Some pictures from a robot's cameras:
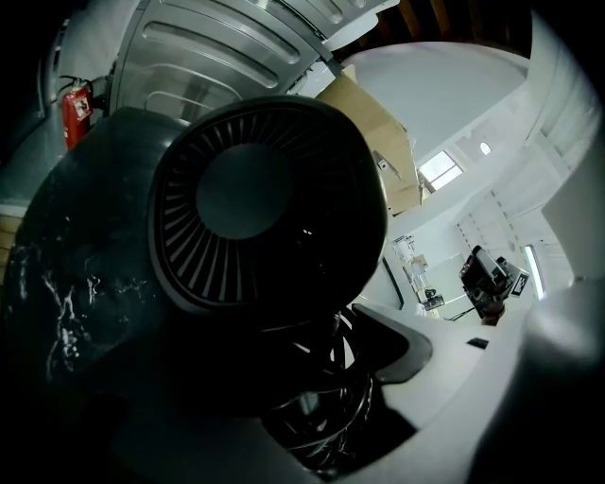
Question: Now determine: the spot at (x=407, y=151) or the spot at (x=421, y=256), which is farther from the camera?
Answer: spot at (x=421, y=256)

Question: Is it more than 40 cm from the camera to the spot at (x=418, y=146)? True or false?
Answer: true

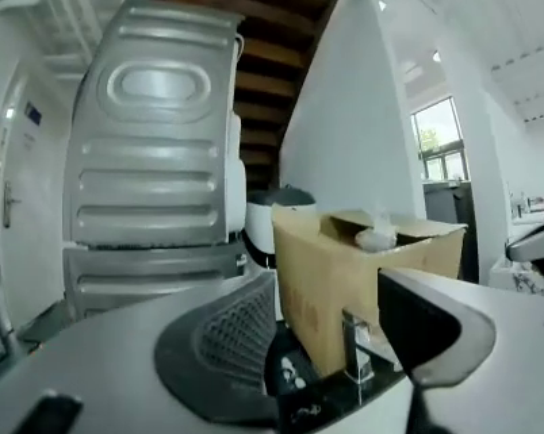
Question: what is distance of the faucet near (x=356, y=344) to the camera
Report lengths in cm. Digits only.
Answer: 37.8

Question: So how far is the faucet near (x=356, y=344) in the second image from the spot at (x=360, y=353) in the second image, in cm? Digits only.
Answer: 2.3

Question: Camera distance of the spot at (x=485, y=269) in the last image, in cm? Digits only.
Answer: 107.0

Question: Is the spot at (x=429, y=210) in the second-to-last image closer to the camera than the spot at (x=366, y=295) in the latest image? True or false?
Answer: false

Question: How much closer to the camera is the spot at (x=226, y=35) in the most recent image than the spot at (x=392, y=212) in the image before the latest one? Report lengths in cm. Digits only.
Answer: 14.3

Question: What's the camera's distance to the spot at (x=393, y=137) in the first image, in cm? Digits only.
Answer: 31.9

